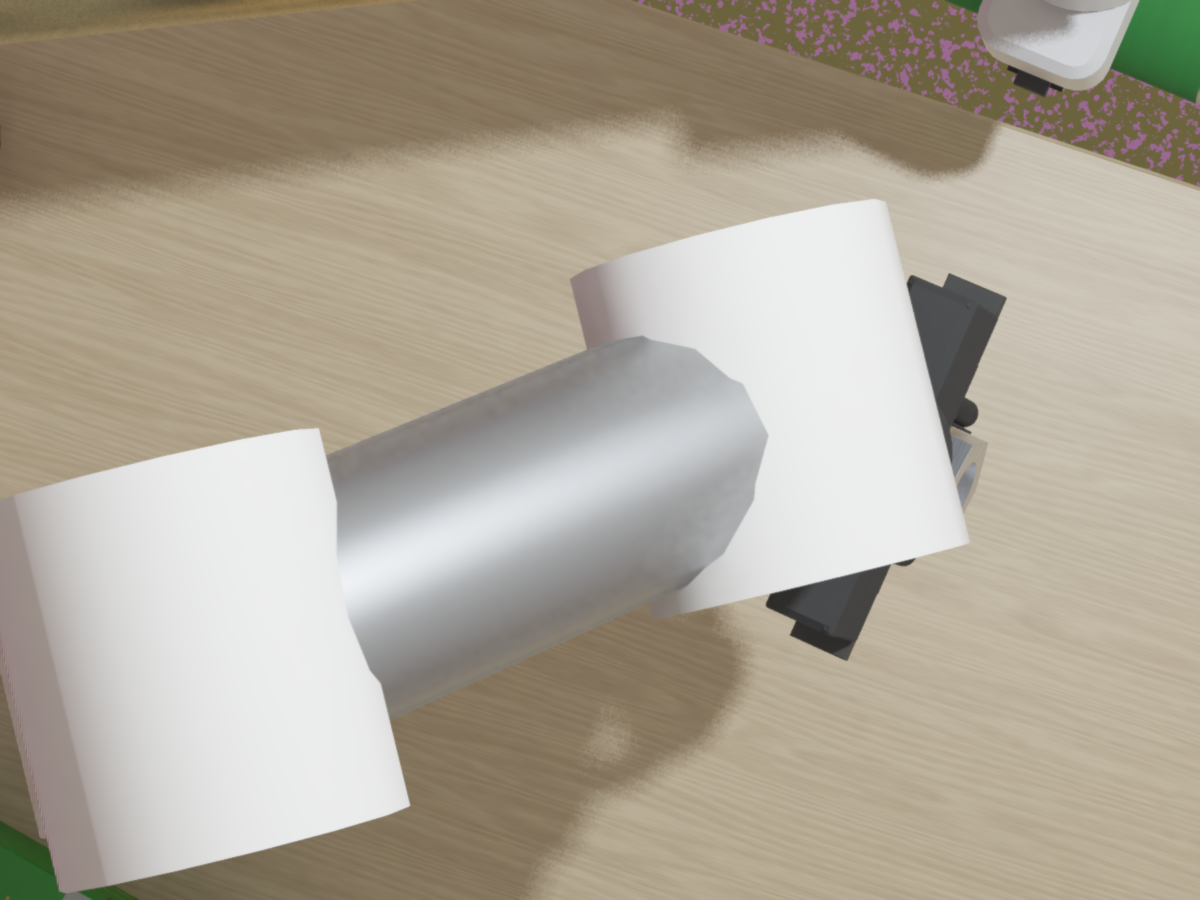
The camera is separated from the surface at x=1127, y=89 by 9 ft.
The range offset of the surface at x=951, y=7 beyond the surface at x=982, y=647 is 3 ft.
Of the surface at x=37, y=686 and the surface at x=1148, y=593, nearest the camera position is the surface at x=37, y=686.
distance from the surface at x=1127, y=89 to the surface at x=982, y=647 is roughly 3 ft
